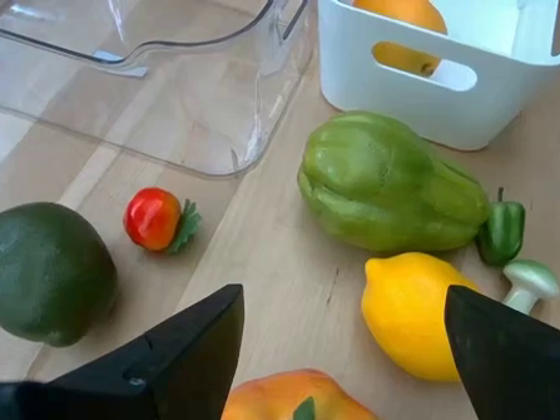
What's the approach distance from the fingertips to the small dark green pepper in millimetres? Answer: 109
How far is the small dark green pepper laterally from where the fingertips are in millimetres? Answer: 93 right
Is the gripper more to the left than the small shiny red strawberry is? Answer yes or no. Answer: No.
In the direction the fingers point, how far is the small shiny red strawberry ahead of the jaws in millimetres? Answer: 98
Looking at the image, how far left or right of the fingertips is the dull dark green avocado-like round in millimetres? Answer: 126 left
The dull dark green avocado-like round: how far in front of the fingers, along the direction the hand points in millimetres? Answer: 59
